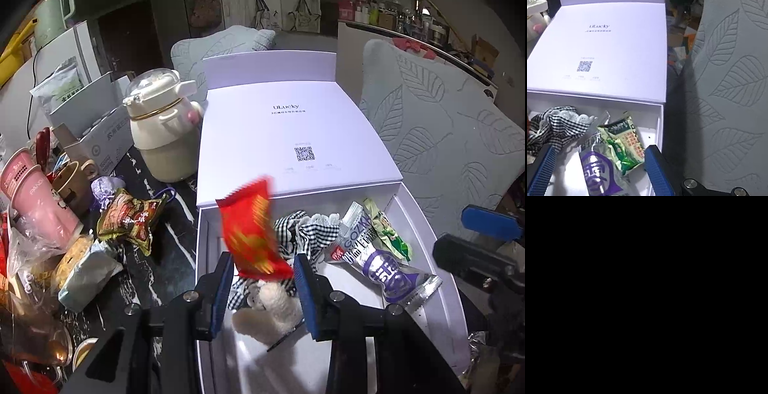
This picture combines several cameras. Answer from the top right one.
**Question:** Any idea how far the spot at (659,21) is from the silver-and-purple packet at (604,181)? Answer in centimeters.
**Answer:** 25.5 cm.

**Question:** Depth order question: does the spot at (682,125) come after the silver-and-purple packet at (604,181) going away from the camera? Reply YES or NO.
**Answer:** YES.

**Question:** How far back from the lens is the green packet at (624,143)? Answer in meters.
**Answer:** 0.193 m.

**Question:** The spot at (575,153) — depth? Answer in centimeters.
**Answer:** 22.0 cm.

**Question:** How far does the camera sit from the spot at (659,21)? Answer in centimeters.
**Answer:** 28.9 cm.

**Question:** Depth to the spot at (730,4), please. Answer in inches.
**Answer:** 12.1 in.

